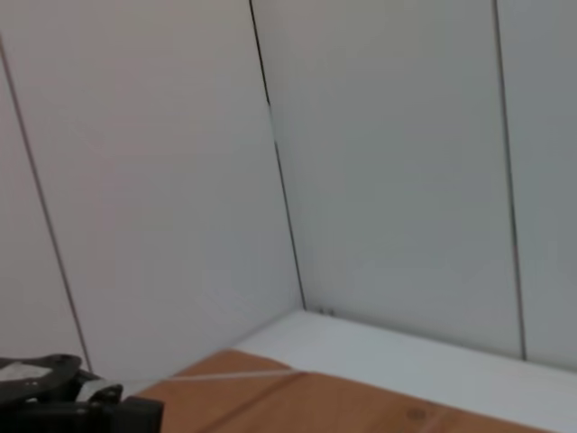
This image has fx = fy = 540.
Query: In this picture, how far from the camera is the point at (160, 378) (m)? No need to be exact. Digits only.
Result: 0.76
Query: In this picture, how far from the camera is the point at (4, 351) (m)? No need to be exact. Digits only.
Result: 0.61
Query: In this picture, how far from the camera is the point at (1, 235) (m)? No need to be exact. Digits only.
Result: 0.60
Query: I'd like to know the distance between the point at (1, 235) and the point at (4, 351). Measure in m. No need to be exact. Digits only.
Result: 0.13
